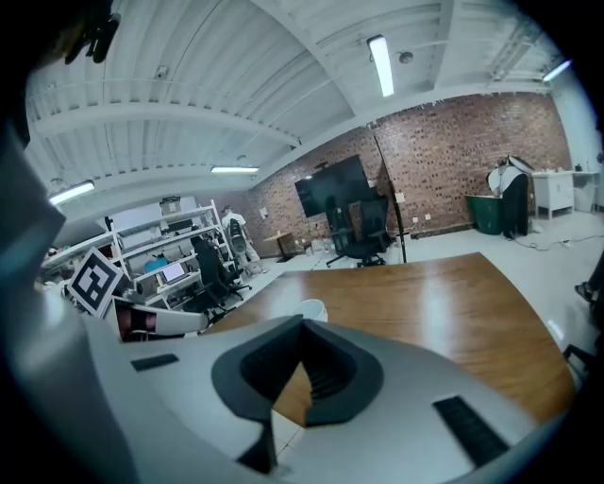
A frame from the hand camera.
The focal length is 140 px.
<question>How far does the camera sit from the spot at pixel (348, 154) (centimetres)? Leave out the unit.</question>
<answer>262.6</answer>
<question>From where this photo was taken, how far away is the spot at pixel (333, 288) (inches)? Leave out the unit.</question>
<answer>21.1</answer>
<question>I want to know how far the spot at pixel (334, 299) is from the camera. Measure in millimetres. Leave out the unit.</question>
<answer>469</answer>
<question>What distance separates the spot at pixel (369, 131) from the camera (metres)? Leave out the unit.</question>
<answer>2.256</answer>
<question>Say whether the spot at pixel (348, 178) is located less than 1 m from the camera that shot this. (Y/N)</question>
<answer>N</answer>
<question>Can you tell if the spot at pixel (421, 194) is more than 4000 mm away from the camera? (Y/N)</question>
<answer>N</answer>
